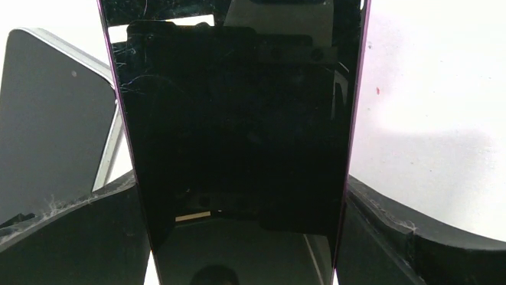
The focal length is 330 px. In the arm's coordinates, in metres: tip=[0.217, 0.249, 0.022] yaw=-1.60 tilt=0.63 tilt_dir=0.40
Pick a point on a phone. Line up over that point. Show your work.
Phone: at (58, 116)
Going straight down, the gripper lands at: (242, 174)
Gap right in the image ≈ -0.107 m
Gap up in the image ≈ 0.016 m
Image right, in the arm's axes = (cos(yaw), sin(yaw)) = (cos(-1.60), sin(-1.60)) = (-0.029, -1.000)
Image up, in the arm's axes = (-sin(yaw), cos(yaw)) = (1.000, -0.029)
Move = gap right · image right + gap up · image up = -0.107 · (-0.029, -1.000) + 0.016 · (1.000, -0.029) = (0.019, 0.107) m
Target = tip + move = (0.217, 0.249) + (0.019, 0.107) = (0.236, 0.356) m
Length of the move = √(0.019² + 0.107²) = 0.109 m
Already lined up (within 0.02 m)? 0.109 ≥ 0.02, so no
